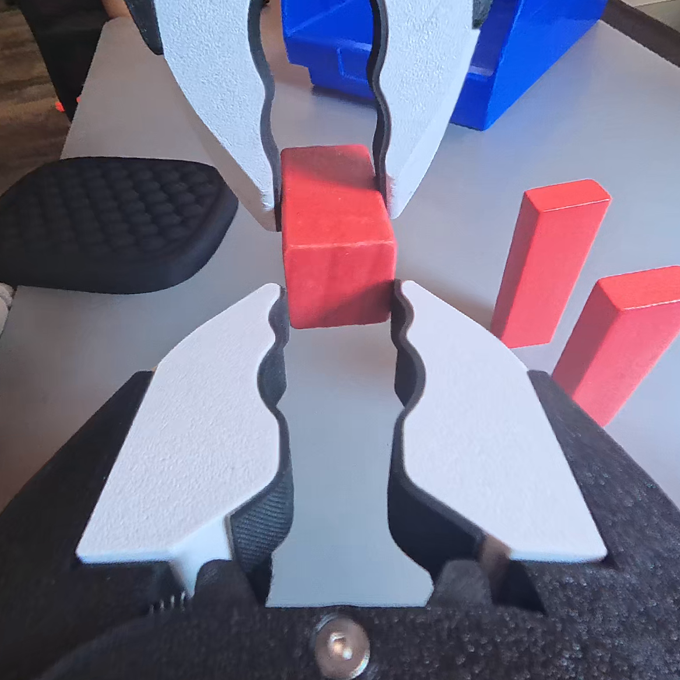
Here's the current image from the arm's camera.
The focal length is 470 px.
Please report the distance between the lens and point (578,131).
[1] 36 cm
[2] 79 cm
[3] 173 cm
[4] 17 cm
[1]
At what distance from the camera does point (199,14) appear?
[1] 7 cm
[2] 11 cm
[2]
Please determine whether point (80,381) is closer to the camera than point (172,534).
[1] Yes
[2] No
[2]
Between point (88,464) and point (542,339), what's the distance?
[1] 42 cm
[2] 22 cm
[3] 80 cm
[2]
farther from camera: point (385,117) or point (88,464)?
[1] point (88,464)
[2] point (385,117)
[2]
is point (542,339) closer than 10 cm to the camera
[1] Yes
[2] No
[2]
